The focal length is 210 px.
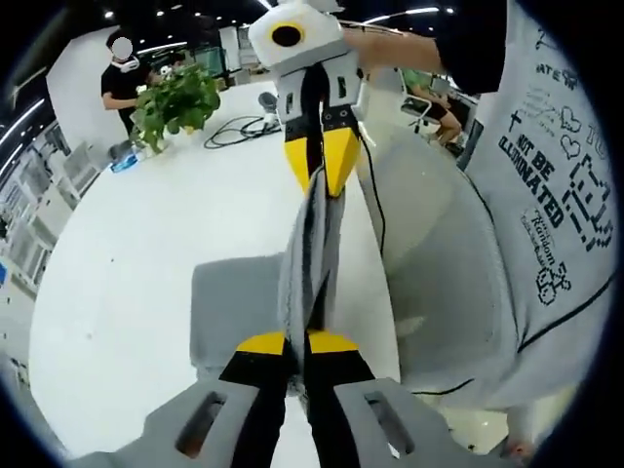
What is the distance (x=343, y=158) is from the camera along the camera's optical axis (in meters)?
0.13

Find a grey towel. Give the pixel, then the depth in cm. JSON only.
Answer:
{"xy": [309, 254], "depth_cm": 12.6}

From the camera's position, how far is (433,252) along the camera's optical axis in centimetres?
27.2

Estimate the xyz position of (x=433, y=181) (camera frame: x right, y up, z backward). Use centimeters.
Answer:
(22.1, 9.4, -29.8)

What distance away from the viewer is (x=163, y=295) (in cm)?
29.4

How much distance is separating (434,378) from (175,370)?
14.54 inches

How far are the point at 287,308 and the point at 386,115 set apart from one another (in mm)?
3433

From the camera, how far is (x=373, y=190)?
1.389 feet

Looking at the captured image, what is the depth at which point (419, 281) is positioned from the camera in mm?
277

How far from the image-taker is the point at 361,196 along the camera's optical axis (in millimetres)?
436

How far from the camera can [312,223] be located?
0.433 feet

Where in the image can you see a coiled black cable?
[238,127]

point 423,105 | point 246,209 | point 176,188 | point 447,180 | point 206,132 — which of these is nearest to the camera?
point 447,180

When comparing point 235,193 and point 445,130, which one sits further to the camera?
point 445,130

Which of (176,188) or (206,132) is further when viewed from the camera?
(206,132)

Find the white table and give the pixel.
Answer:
(127,284)

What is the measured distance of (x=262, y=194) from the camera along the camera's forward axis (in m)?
0.44

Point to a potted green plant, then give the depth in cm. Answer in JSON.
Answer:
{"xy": [175, 102], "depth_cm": 46.4}

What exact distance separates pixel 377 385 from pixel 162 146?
95.5cm

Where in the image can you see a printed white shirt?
[545,204]

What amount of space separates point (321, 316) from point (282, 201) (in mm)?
337

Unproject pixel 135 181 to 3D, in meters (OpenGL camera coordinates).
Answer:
(-0.603, 0.193, -0.527)
